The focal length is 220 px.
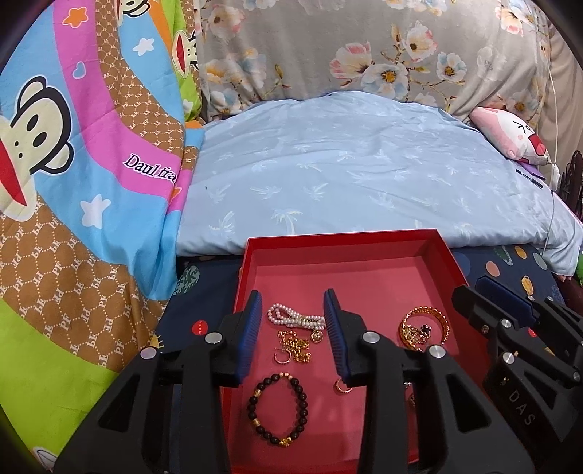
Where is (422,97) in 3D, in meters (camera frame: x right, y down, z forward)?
(0.599, -0.638, 0.748)

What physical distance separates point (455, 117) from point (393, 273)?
1.016 m

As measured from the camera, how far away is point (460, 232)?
259 mm

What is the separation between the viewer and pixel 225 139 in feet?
1.846

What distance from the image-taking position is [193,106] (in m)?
0.621

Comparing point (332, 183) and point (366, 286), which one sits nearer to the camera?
point (366, 286)

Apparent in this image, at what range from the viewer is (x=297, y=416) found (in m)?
0.150

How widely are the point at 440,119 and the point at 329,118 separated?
0.554 m

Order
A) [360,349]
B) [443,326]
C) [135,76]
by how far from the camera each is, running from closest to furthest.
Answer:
1. [360,349]
2. [443,326]
3. [135,76]

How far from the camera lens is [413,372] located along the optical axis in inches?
2.38

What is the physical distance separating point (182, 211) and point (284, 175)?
0.184 m

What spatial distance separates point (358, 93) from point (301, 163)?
65.3 cm

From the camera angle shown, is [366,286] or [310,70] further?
[310,70]

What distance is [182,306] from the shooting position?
0.247m

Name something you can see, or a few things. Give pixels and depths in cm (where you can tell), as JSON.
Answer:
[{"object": "pearl strand", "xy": [295, 318]}, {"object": "dark beaded bracelet", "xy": [279, 410]}, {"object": "shallow red cardboard tray", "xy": [430, 252], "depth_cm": 25.5}]

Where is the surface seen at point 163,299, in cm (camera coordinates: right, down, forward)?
(-17.4, 8.5, 26.1)

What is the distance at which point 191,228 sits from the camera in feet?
0.967

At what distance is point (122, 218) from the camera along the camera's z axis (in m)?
0.252
